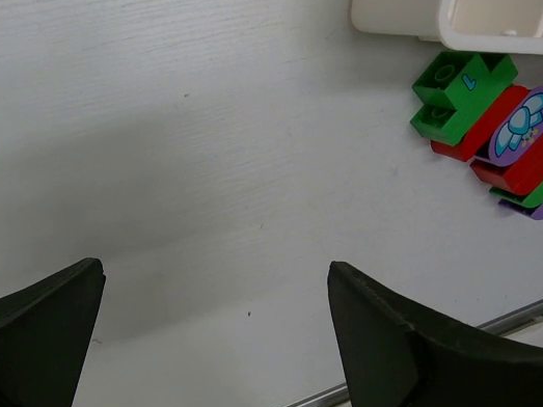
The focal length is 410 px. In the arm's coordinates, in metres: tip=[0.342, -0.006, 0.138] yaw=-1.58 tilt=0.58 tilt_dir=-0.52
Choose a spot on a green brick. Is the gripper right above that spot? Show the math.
Green brick: at (456, 103)
Going straight down, the gripper lands at: (160, 179)
Offset right in the image ~ 0.191 m
Offset up in the image ~ 0.045 m
Image right, in the arm's axes = (cos(yaw), sin(yaw)) = (cos(-1.58), sin(-1.58)) = (-0.009, -1.000)
Image up, in the arm's axes = (-sin(yaw), cos(yaw)) = (1.000, -0.009)
Move = offset right * image right + offset up * image up = 0.191 * (-0.009, -1.000) + 0.045 * (1.000, -0.009) = (0.043, -0.191) m
New position = tip + move = (0.342, -0.006) + (0.043, -0.191) = (0.385, -0.197) m
Distance to move = sqrt(0.043**2 + (-0.191)**2) = 0.196 m
Lined up (within 0.02 m)? 0.196 >= 0.02, so no
